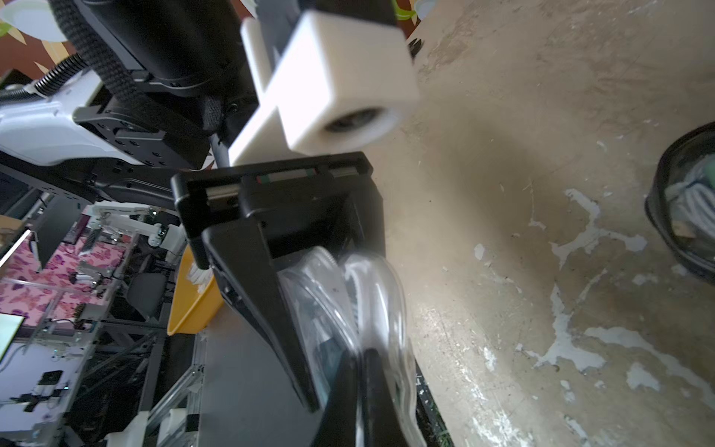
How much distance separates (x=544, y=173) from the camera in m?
0.264

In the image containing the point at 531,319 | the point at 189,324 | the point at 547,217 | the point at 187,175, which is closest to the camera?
the point at 187,175

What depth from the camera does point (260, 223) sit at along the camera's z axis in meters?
0.114

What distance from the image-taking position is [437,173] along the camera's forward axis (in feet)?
1.180

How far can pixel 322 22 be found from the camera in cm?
5.2

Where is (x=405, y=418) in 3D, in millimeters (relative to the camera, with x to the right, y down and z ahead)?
(18, 67, 92)

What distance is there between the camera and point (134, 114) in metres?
0.165

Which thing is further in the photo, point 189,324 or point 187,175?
point 189,324

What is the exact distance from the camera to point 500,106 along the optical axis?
0.329 m

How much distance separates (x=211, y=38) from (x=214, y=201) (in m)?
0.076

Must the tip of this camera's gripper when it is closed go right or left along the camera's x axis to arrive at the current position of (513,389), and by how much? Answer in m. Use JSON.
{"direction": "right", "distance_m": 0.137}

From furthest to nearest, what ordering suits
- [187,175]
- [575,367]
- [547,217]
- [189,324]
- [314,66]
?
[189,324] → [547,217] → [575,367] → [187,175] → [314,66]

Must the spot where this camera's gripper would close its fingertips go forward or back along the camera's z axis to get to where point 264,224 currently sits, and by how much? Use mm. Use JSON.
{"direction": "forward", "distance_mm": 25}

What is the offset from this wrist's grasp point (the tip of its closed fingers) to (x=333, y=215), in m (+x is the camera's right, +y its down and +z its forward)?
(-0.013, -0.055, 0.049)

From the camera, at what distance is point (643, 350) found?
179 millimetres

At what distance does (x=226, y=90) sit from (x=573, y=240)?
0.298 m

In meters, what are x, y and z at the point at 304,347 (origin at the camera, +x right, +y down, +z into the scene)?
(-0.021, 0.049, 0.105)

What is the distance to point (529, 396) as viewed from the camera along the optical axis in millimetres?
210

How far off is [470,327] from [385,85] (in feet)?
0.863

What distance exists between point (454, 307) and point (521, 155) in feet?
0.590

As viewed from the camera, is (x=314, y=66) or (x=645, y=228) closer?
(x=314, y=66)

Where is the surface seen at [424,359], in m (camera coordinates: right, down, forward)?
(0.077, 0.142, 0.280)

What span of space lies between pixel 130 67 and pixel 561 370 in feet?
1.157

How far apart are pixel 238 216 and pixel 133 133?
0.388ft

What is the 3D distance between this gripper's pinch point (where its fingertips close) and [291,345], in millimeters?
28

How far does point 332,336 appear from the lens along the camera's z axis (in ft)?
0.323

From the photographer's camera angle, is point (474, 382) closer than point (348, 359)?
No
